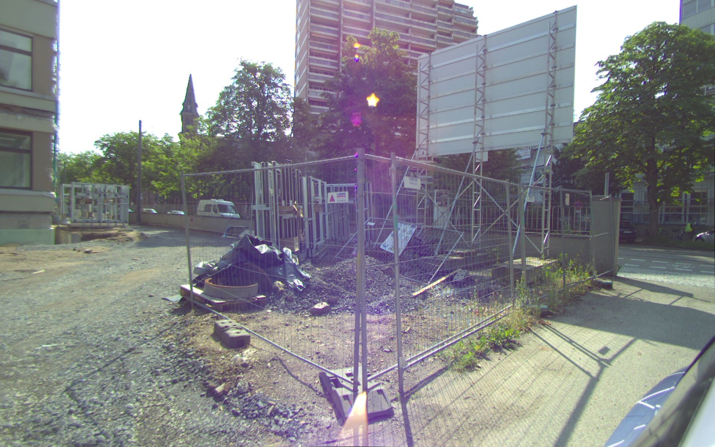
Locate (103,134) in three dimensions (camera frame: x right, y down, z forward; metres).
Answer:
(-32.90, -10.75, 48.87)

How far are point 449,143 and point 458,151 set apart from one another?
0.45 m

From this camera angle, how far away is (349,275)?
22.3 ft

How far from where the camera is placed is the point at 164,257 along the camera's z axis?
12.0 m

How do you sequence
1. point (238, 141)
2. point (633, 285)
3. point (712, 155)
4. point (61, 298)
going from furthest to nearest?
point (238, 141) > point (712, 155) > point (633, 285) > point (61, 298)

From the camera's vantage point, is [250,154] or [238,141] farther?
[238,141]

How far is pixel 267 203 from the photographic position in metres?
7.68

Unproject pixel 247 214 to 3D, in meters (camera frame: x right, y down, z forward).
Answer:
(-2.20, -0.09, 7.72)

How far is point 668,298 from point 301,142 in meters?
25.4

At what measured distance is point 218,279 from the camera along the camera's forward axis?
578 centimetres

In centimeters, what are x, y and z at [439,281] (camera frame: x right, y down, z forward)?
(192, 131, 814)

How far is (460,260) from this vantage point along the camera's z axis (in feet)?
31.9

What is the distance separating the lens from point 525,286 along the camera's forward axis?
7887 millimetres

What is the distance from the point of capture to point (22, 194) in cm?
1642

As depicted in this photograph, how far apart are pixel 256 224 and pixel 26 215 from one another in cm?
1533

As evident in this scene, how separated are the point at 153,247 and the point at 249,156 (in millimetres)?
14932

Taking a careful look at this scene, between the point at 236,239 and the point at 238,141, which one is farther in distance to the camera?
the point at 238,141

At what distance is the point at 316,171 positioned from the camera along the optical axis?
45313 mm

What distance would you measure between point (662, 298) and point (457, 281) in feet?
12.0

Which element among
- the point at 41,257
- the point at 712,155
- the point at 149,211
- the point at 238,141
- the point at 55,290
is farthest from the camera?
the point at 149,211

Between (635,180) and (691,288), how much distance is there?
112 ft

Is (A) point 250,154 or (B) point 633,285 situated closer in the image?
(B) point 633,285

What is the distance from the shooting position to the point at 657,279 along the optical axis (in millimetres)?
9136
